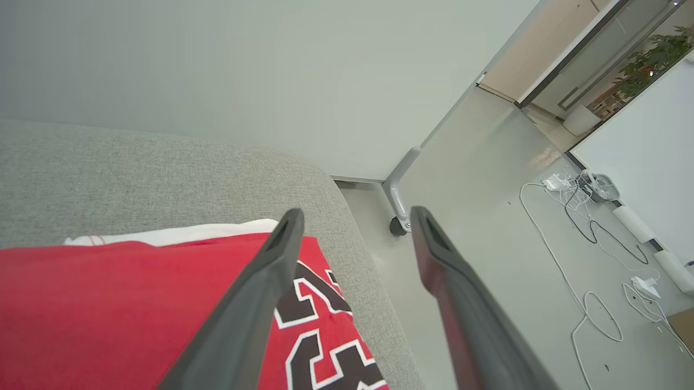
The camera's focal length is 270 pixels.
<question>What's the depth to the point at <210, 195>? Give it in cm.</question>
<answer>~25.0 cm</answer>
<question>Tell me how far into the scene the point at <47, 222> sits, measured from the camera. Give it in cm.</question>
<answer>~17.3 cm</answer>
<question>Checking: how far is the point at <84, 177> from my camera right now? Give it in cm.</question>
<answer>~20.5 cm</answer>
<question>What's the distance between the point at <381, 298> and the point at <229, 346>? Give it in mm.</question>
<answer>~225 mm</answer>
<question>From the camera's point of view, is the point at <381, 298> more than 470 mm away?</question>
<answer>no</answer>
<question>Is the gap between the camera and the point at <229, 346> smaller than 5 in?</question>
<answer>yes</answer>
